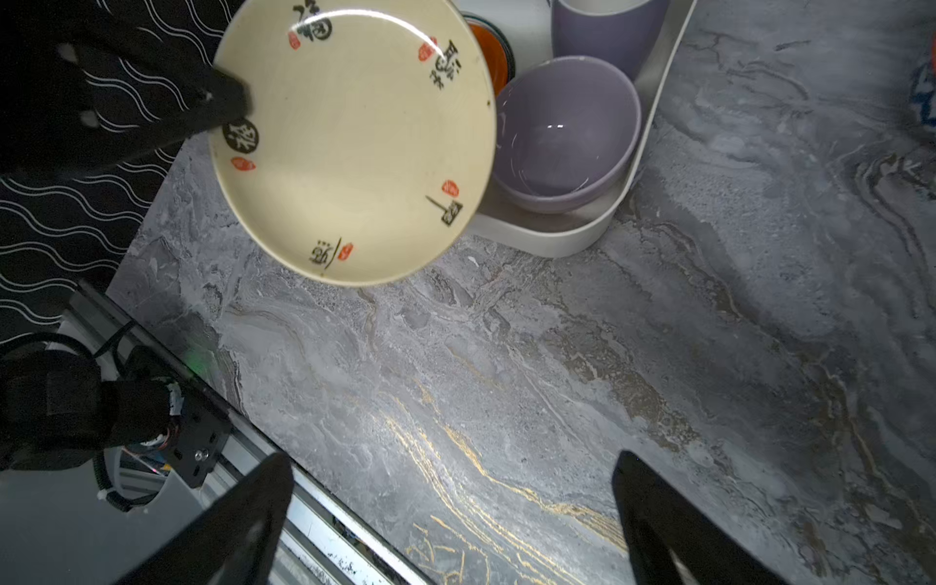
Is the statement 'the lavender mug is to the left of the gripper, as the camera sees it' true or false? Answer: False
Counting everything to the gripper's left as seen by the camera, is the lavender mug one of the things counted? Answer: No
